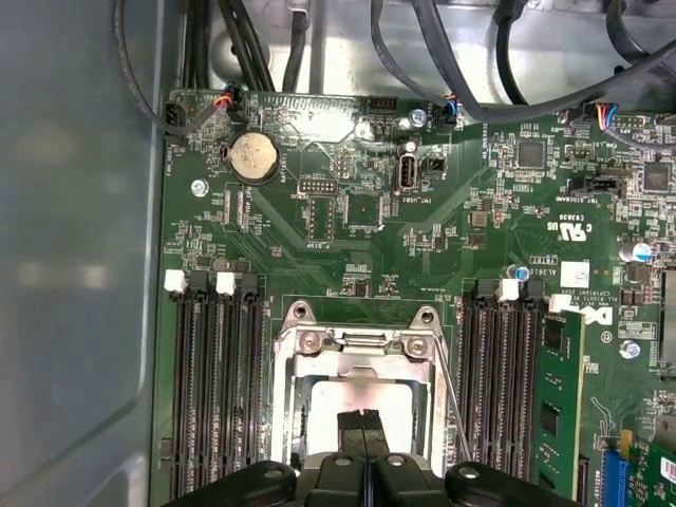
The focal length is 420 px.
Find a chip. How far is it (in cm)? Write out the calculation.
Position in the image: (656, 171)
Edge pixels: (656, 162), (656, 191)
Apparent size = 191 - 162 = 29 px
True size ~ 1.3 cm
Depth = focal length * true size / apparent size = 420 * 1.3 / 29 = 18.8 cm
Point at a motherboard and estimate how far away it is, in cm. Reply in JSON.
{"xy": [360, 245], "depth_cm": 18.5}
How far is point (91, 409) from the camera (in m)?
0.14
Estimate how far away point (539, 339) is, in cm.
17.9
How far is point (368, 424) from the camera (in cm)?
14.4
